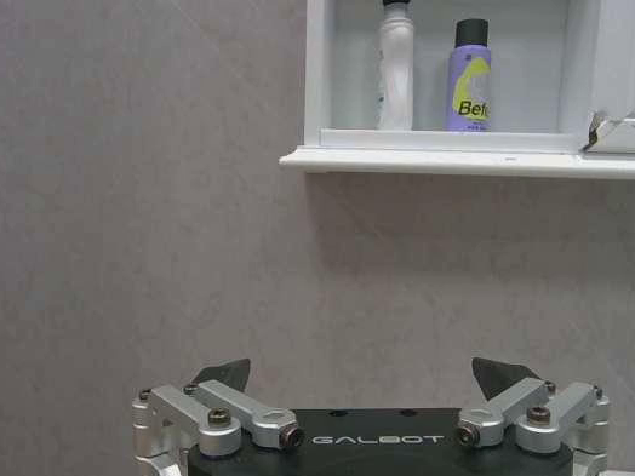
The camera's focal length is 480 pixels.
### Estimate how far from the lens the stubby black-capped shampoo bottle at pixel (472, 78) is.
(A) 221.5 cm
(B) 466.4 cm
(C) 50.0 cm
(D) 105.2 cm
(C) 50.0 cm

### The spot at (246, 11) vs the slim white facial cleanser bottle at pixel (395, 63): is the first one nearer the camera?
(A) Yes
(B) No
(B) No

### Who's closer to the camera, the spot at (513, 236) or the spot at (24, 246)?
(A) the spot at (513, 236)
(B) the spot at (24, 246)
(A) the spot at (513, 236)

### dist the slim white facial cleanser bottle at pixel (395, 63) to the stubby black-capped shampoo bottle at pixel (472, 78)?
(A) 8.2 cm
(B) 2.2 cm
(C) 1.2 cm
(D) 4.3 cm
(A) 8.2 cm

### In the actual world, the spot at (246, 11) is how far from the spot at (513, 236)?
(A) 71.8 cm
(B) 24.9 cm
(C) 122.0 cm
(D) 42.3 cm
(D) 42.3 cm

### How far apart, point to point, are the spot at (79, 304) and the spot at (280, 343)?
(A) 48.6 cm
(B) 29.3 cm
(B) 29.3 cm

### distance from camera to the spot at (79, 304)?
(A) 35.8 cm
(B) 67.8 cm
(B) 67.8 cm

